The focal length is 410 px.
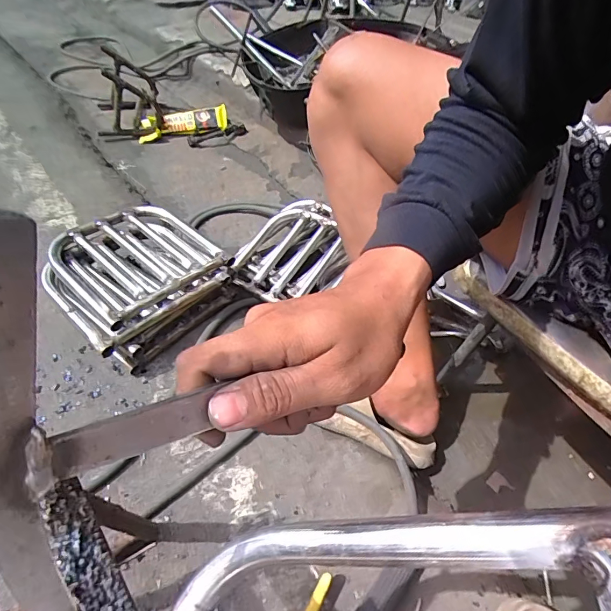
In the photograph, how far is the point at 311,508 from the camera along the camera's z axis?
0.55 metres

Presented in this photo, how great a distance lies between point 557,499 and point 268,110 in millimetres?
1207

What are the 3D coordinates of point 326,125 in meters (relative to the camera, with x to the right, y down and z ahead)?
(0.024, -0.209, 0.472)

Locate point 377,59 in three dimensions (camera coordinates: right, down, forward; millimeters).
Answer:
(76, -260, 429)

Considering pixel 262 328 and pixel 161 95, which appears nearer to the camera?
pixel 262 328

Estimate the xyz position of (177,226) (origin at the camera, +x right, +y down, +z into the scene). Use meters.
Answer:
(-0.252, -0.156, 0.796)

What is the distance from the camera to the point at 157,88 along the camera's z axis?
1.61 meters

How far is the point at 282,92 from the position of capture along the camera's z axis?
1095 mm

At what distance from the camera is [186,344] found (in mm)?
717

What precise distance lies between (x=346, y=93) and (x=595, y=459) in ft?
2.37

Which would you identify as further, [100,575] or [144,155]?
[144,155]

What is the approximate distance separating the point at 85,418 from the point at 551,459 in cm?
75.8

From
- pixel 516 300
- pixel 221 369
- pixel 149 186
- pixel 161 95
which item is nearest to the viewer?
pixel 221 369

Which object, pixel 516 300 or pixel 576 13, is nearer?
pixel 576 13

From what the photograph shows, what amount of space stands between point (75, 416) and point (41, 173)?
30.20 inches

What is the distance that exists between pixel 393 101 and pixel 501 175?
188mm

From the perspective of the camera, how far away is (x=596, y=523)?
15.5 centimetres

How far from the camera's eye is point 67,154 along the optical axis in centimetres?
113.9

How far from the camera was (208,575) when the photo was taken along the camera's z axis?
231 mm

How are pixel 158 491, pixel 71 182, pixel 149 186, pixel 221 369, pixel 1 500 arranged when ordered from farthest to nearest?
pixel 149 186 > pixel 71 182 > pixel 158 491 > pixel 221 369 > pixel 1 500

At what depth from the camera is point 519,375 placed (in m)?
0.81

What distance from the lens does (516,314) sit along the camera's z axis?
49.5cm

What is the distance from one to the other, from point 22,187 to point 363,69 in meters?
0.96
